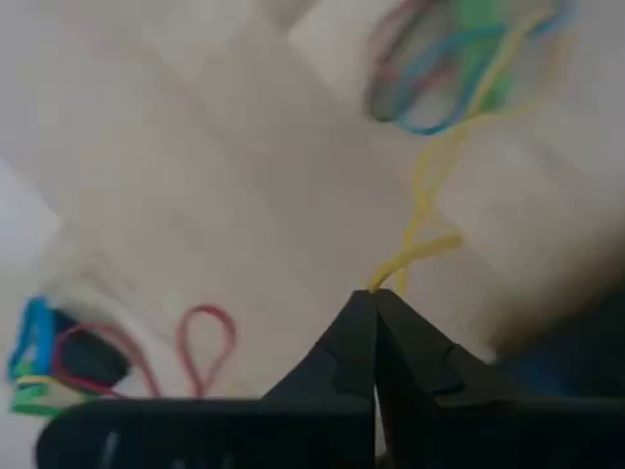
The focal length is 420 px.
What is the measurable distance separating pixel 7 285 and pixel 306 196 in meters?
0.18

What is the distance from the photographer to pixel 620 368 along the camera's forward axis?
0.16 m

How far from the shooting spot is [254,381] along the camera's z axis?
235 millimetres

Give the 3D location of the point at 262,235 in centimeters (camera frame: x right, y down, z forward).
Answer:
(-2.4, 0.0, 20.5)

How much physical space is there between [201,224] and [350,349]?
154 millimetres

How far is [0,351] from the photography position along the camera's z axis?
0.831 ft

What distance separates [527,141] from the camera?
6.83 inches

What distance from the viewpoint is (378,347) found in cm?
8.5

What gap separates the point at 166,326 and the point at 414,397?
19.1 cm

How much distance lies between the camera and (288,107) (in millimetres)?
183

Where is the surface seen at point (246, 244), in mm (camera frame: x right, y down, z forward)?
(-32, 5, 208)

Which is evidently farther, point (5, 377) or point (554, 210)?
point (5, 377)

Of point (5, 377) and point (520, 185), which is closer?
point (520, 185)

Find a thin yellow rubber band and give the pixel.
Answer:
[423,249]

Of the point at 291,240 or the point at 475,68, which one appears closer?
the point at 475,68

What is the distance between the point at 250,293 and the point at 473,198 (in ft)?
0.38

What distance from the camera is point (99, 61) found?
0.19 meters

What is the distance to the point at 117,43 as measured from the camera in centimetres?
18.4
